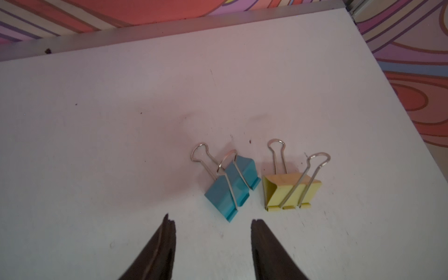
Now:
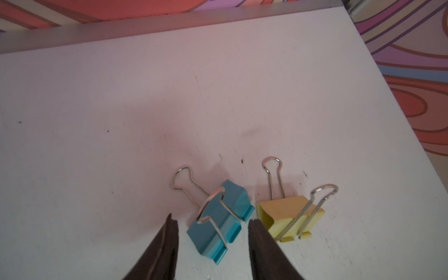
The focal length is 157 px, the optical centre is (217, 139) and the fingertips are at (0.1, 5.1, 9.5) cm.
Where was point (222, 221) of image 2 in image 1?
[235, 179]
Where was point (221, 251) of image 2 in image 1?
[232, 211]
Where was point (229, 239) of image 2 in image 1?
[239, 203]
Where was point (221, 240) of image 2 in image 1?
[233, 202]
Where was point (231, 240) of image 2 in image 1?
[241, 204]
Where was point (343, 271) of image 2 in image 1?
[340, 241]
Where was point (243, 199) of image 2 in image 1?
[251, 169]
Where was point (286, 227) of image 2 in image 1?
[287, 194]
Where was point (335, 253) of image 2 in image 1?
[333, 224]
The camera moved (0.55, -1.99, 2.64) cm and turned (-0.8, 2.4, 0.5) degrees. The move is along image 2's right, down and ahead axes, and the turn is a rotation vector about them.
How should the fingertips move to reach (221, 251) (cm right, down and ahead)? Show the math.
Match in image 1: (232, 211)
Lens distortion: small
Corrected for the turn = (232, 211) rotated by (0.8, -2.4, -0.5) degrees = (226, 208)
Parallax in y = 208 - 251 = -43 px
Pixels from centre = 208 - 139 = 69 px
Depth = (focal length * move down - pixels from centre * move ahead) / parallax = (157 * (-1.99) - 69 * 2.64) / (-43) = (-312.43 - 182.16) / (-43) = -494.59 / (-43) = 11.5 cm
Right of the camera ≈ 0.3 cm
Down from the camera ≈ 7.6 cm
Offset = (right, down, depth) - fingertips = (0.3, 7.6, 11.5) - (0.1, 5.1, 9.5) = (0.2, 2.5, 2.0) cm
Would the fingertips close on that exact spot? no
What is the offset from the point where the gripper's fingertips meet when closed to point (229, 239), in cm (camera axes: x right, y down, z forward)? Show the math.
Match in image 1: (239, 203)
Lens distortion: small
Corrected for the turn = (239, 203) rotated by (0.8, -2.4, -0.5) degrees = (233, 200)
Parallax in y = 200 - 239 = -39 px
Pixels from centre = 200 - 139 = 61 px
Depth = (focal length * move down - pixels from centre * move ahead) / parallax = (157 * (-1.99) - 61 * 2.64) / (-39) = (-312.43 - 161.04) / (-39) = -473.47 / (-39) = 12.1 cm
Right of the camera ≈ 0.9 cm
Down from the camera ≈ 7.2 cm
Offset = (right, down, depth) - fingertips = (0.9, 7.2, 12.1) - (0.1, 5.1, 9.5) = (0.8, 2.1, 2.6) cm
Would the fingertips close on that exact spot? no
